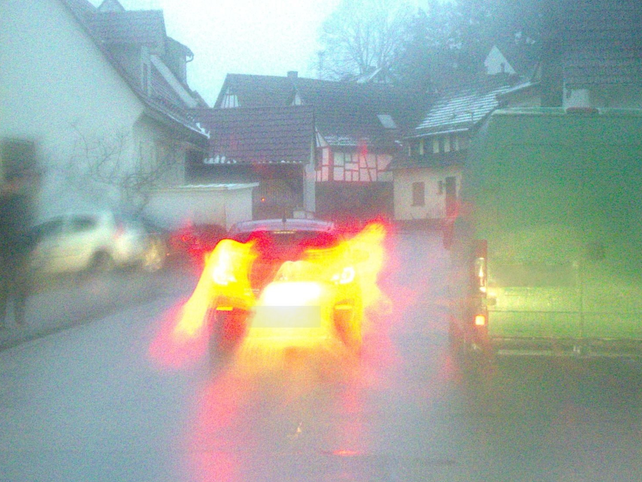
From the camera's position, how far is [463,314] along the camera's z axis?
12.9 metres

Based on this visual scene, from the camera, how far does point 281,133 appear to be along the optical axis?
196 feet

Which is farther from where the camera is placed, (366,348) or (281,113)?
(281,113)

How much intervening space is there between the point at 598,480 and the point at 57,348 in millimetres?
9408

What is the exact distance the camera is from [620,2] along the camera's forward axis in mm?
37131

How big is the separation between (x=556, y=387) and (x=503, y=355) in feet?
2.04

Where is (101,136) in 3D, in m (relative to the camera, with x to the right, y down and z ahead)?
(-6.90, -3.26, 46.79)

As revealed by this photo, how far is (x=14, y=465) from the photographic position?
9026 mm

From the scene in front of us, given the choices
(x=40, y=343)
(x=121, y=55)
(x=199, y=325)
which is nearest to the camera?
(x=199, y=325)

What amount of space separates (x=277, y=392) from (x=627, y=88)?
23104mm

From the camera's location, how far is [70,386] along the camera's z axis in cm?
1334

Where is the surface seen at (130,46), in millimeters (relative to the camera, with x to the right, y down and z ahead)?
(-6201, -6284, 48402)

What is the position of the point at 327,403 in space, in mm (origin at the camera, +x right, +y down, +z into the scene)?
(56, 1307, 12107)

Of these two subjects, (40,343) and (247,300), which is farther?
(40,343)

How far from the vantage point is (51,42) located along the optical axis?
4691 cm

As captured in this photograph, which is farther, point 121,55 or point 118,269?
point 121,55

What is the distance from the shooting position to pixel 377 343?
1467 centimetres

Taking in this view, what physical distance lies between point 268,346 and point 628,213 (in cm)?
382

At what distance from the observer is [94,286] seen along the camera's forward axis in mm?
29192

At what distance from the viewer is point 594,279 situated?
1290 centimetres

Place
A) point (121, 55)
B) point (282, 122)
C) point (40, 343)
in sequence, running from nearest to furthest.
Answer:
point (40, 343)
point (121, 55)
point (282, 122)

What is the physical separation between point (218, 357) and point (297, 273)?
3.74 ft

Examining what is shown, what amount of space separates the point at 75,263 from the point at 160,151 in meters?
16.3
